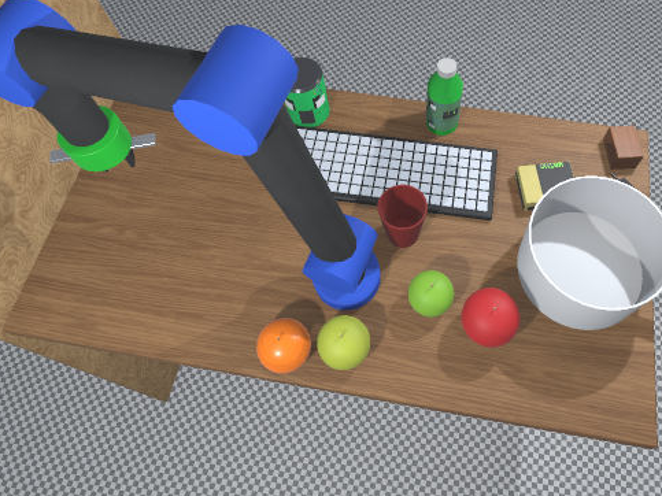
The segment joining the can @ (309,95) and the keyboard @ (405,162) has a length of 193 millimeters.
The camera sees the can @ (309,95) at a depth of 942 millimeters.
In this image, the depth of the pot @ (611,254) is roughly 874 millimeters.
